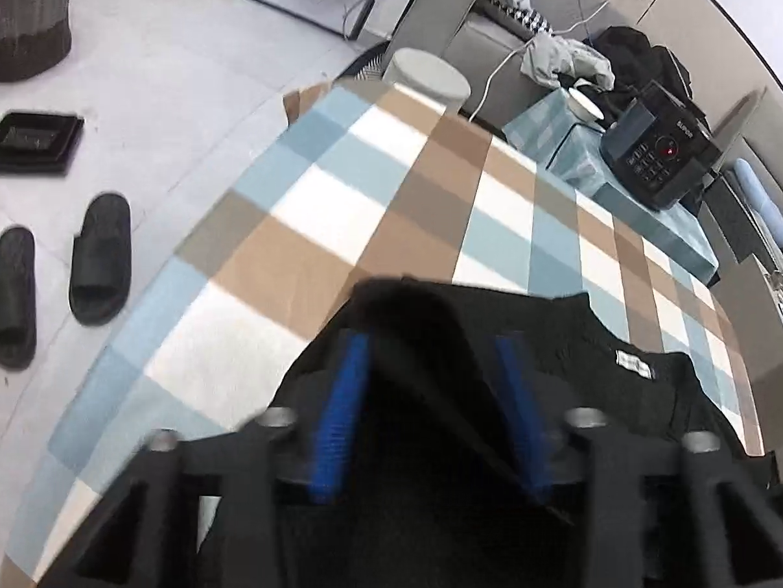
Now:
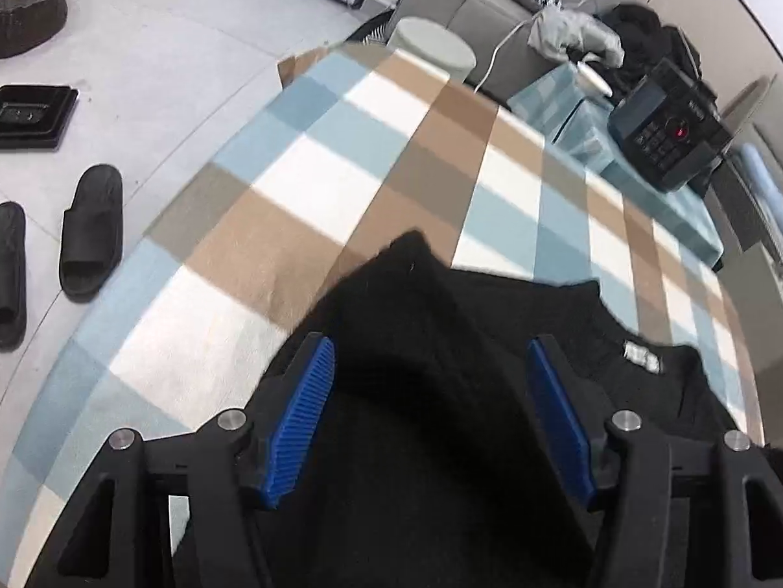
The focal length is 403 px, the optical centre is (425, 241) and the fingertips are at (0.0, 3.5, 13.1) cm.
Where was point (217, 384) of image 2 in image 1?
[243, 388]
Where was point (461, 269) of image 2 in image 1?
[461, 285]
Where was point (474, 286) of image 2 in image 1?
[472, 300]
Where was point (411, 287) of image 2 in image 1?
[416, 302]
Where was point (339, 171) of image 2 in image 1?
[347, 198]
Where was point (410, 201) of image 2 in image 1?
[413, 224]
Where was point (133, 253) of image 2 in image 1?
[163, 269]
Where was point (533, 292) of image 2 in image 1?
[527, 305]
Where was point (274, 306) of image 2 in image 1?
[294, 318]
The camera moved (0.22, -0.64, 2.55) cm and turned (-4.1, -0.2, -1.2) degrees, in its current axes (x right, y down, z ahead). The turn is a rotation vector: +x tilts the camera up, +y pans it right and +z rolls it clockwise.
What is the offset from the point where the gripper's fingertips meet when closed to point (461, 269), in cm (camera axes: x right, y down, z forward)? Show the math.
Match in image 1: (461, 285)
Lens distortion: small
With the camera's turn undone = (461, 285) rotated by (4.1, 0.2, 1.2) degrees = (462, 257)
Shift in y = 257 - 269 = -12 px
Pixels from centre = 257 - 241 = 16 px
Depth = (focal length * move down - pixels from centre * move ahead) / shift = (403 * (-0.64) - 16 * 2.55) / (-12) = (-257.92 - 40.8) / (-12) = -298.72 / (-12) = 24.9 cm
Right of the camera = (x - centre x) * depth / focal length = (461 - 425) * 24.9 / 403 = 2.2 cm
Down from the camera = (y - centre y) * depth / focal length = (269 - 241) * 24.9 / 403 = 1.7 cm
Offset = (right, down, depth) - fingertips = (2.2, 1.7, 24.9) - (0.0, 3.5, 13.1) = (2.2, -1.8, 11.8) cm
Between the fingers? no
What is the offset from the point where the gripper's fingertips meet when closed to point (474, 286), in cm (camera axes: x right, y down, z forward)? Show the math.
Match in image 1: (472, 300)
Lens distortion: small
With the camera's turn undone = (472, 300) rotated by (4.1, 0.2, 1.2) degrees = (472, 272)
Shift in y = 272 - 286 = -14 px
Pixels from centre = 272 - 241 = 31 px
Depth = (focal length * move down - pixels from centre * move ahead) / shift = (403 * (-0.64) - 31 * 2.55) / (-14) = (-257.92 - 79.05) / (-14) = -336.97 / (-14) = 24.1 cm
Right of the camera = (x - centre x) * depth / focal length = (474 - 425) * 24.1 / 403 = 2.9 cm
Down from the camera = (y - centre y) * depth / focal length = (286 - 241) * 24.1 / 403 = 2.7 cm
Offset = (right, down, depth) - fingertips = (2.9, 2.7, 24.1) - (0.0, 3.5, 13.1) = (2.9, -0.8, 11.0) cm
Between the fingers? no
